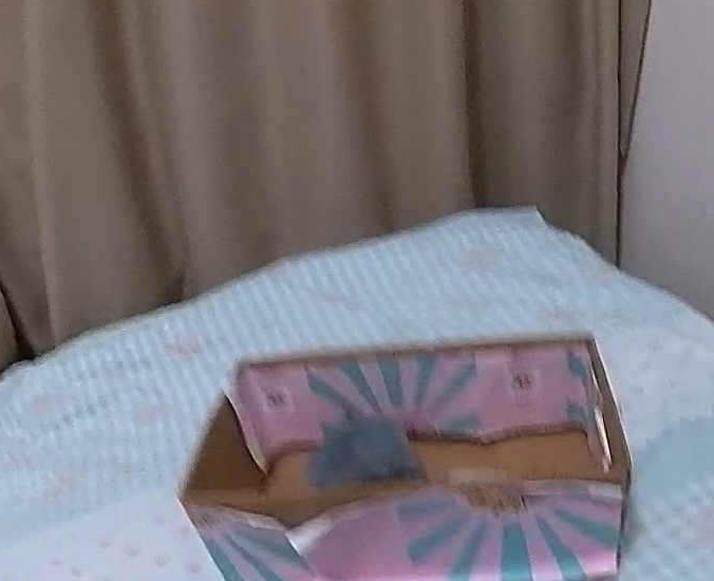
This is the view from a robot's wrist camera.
> whether the spot at 54,161 is farther from the viewer than the spot at 207,482
Return JSON.
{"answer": true}
> whether the spot at 634,141 is farther from the viewer than the spot at 356,354
Return JSON.
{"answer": true}
> whether the spot at 669,341 is farther from the viewer than the spot at 416,183
Return JSON.
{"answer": false}
